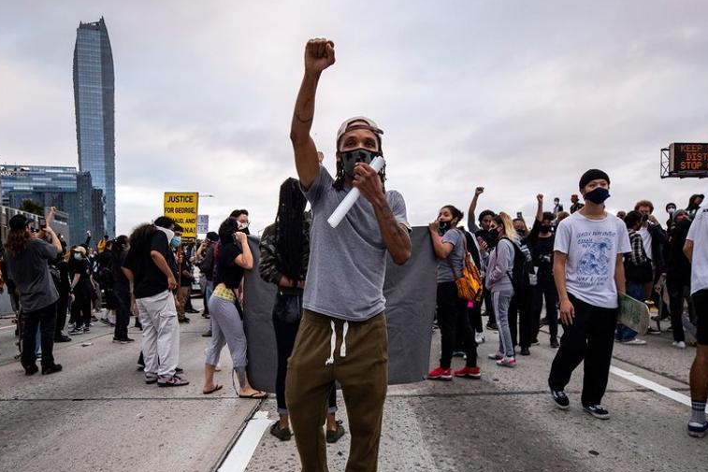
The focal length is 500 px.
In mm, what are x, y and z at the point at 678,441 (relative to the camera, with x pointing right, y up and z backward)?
(2485, -1604, -4018)

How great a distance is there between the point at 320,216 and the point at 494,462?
7.35ft

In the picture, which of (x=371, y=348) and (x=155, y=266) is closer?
(x=371, y=348)

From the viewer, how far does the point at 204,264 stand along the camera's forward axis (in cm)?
748

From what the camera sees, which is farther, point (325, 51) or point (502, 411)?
point (502, 411)

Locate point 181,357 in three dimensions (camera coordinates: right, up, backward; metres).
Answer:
(-2.82, -1.98, -7.84)

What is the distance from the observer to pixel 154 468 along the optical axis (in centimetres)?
330

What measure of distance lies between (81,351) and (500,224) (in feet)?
24.4

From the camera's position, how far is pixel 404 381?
427 centimetres

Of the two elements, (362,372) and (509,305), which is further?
(509,305)

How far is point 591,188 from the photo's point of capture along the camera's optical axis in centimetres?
496

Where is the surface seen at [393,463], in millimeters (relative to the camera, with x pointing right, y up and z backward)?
(268, -1607, -3464)

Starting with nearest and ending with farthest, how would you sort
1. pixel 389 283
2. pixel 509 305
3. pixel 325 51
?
pixel 325 51 → pixel 389 283 → pixel 509 305

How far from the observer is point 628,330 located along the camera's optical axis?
30.1 ft

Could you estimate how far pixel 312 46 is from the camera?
217 centimetres

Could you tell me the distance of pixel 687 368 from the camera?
6686 mm

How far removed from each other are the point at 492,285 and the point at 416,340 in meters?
3.35

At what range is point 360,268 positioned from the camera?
254 cm

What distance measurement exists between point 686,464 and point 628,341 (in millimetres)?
5704

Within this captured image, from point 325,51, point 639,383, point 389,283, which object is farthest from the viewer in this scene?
point 639,383

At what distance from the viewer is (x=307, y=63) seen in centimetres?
215

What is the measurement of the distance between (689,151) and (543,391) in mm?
45011

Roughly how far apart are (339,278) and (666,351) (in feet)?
24.0
